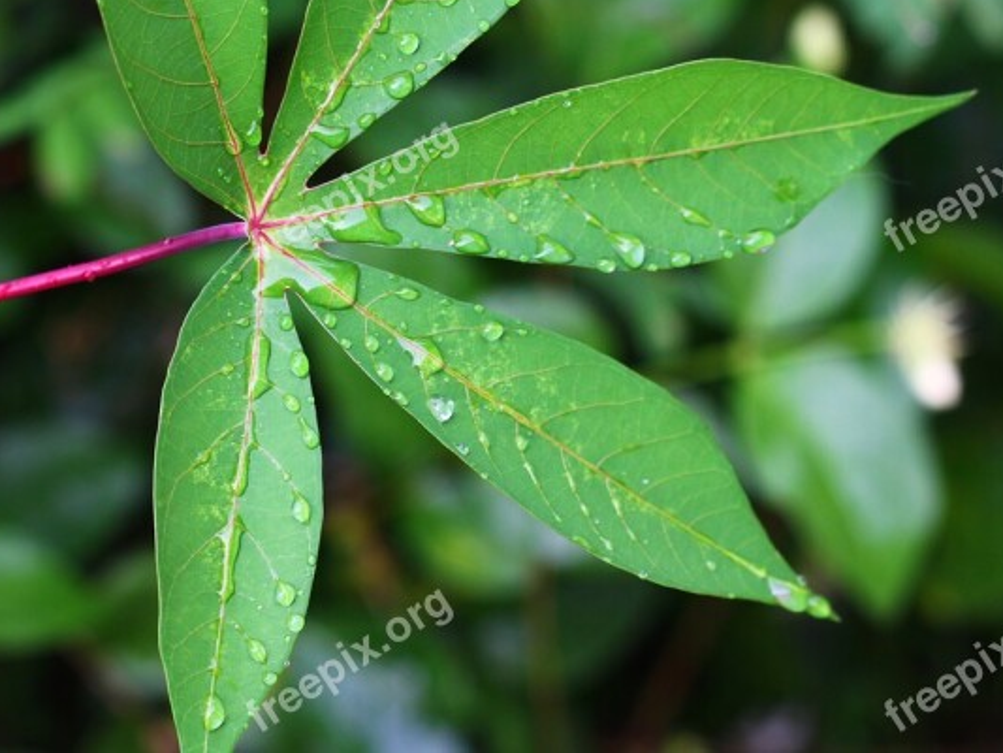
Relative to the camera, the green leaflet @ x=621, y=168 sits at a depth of 35.7 cm.
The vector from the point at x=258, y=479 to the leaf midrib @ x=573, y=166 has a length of 7.4 cm.
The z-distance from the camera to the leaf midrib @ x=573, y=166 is 35.8 cm.
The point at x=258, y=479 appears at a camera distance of 35.2 cm.
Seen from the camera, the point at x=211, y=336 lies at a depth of 35.9 cm.
